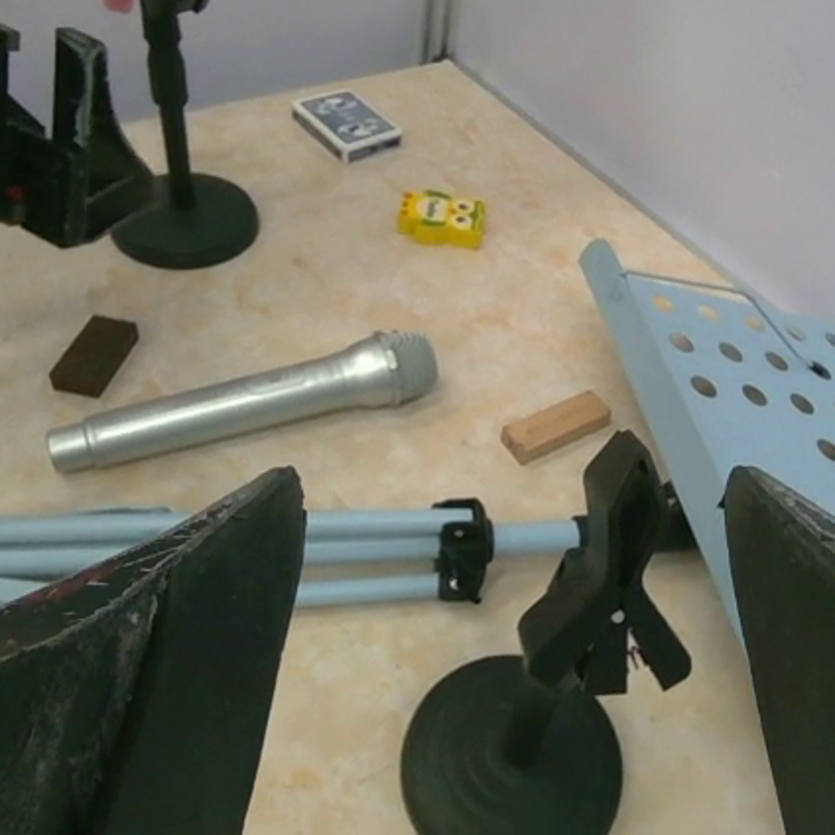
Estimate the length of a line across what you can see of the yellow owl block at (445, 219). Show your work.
True span ≈ 7.1 cm
Edges: (398, 213), (484, 224)
Span in the image = √((484 − 398)² + (224 − 213)²) = 87 px
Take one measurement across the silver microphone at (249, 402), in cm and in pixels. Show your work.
True span ≈ 22.9 cm
Edges: (49, 453), (433, 357)
Span in the image = √((433 − 49)² + (453 − 357)²) = 396 px
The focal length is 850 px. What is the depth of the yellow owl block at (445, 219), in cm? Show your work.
Depth = focal length × true span ÷ span in the image = 850 × 7.1 ÷ 87 = 69.4 cm
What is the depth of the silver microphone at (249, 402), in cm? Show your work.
Depth = focal length × true span ÷ span in the image = 850 × 22.9 ÷ 396 = 49.2 cm
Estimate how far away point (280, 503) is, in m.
0.131
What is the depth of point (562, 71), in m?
0.854
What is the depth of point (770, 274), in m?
0.745
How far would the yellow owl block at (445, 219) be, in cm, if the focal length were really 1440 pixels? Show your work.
Depth = focal length × true span ÷ span in the image = 1440 × 7.1 ÷ 87 = 117.5 cm
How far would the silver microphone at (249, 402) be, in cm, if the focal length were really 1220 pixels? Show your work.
Depth = focal length × true span ÷ span in the image = 1220 × 22.9 ÷ 396 = 70.6 cm
